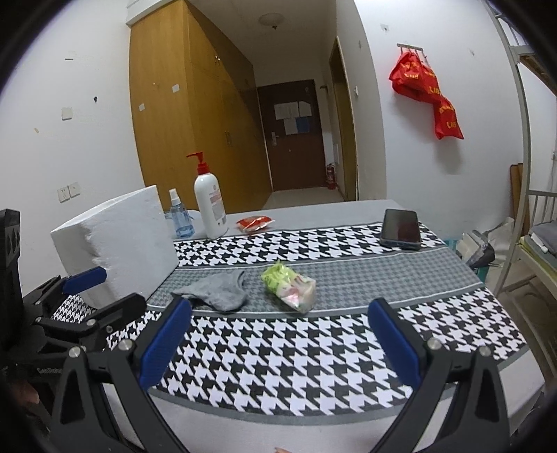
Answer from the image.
How much deeper does the point at (x=443, y=126) sit in the image than the point at (x=245, y=266)?
Answer: 0.548 m
Tell which is farther away: the point at (x=216, y=72) or the point at (x=367, y=346).
Answer: the point at (x=216, y=72)
What distance separates the point at (x=183, y=108) from the camera?
Answer: 1.248 m
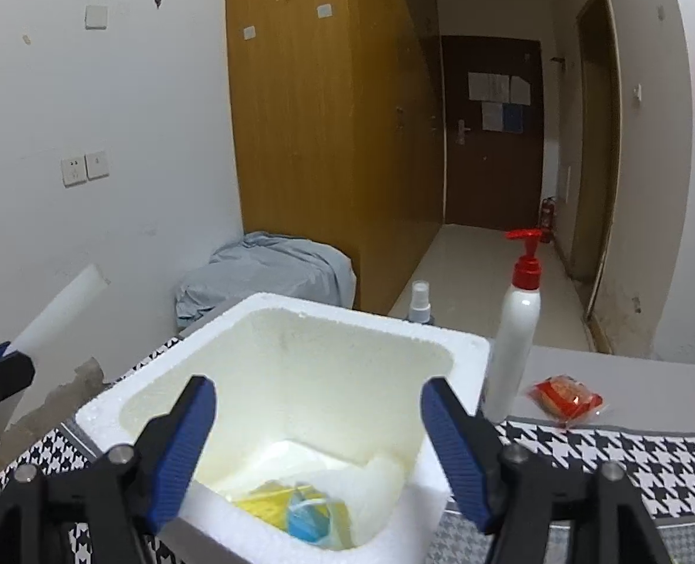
How much deeper does the point at (x=9, y=331) sit in the image than the point at (x=127, y=425)?
Answer: 0.528 m
Tell which is farther away: the point at (x=328, y=296) or the point at (x=401, y=127).
Answer: the point at (x=401, y=127)
What distance separates the point at (x=346, y=462) from the camera?
Answer: 0.288 m
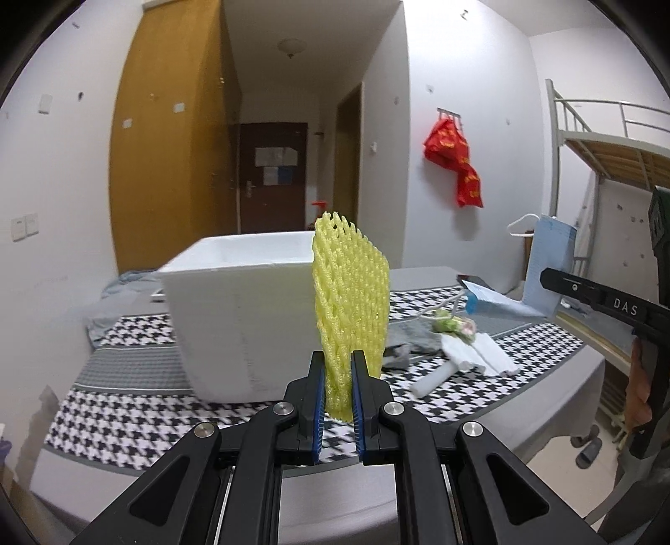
How much deeper does the point at (x=183, y=158) sit in the image than the point at (x=369, y=289)?
Answer: 0.984 m
Tell which is farther away: the point at (x=253, y=143) or the point at (x=208, y=276).
Answer: the point at (x=253, y=143)
What distance separates the point at (x=490, y=227) from the camera?
Answer: 1.719 m
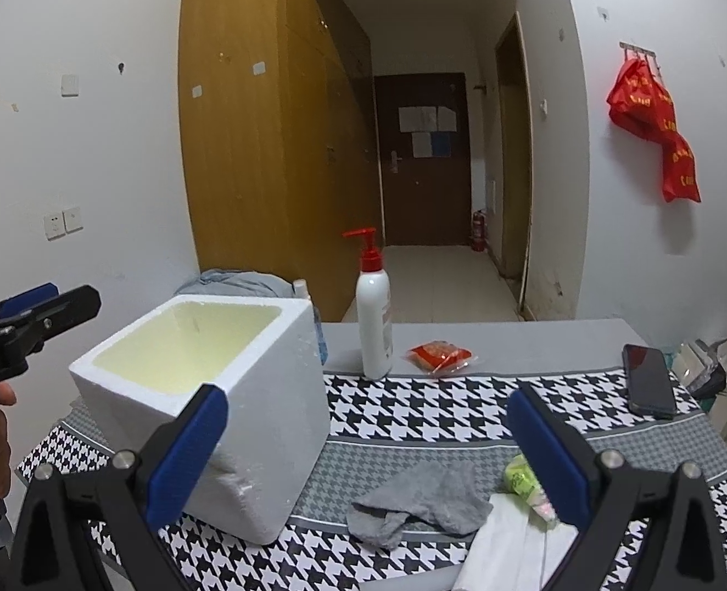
Tell which is farther away: the point at (x=214, y=125) or the point at (x=547, y=508).
Answer: the point at (x=214, y=125)
What distance separates the point at (x=486, y=130) from the camera?
Answer: 3.111 m
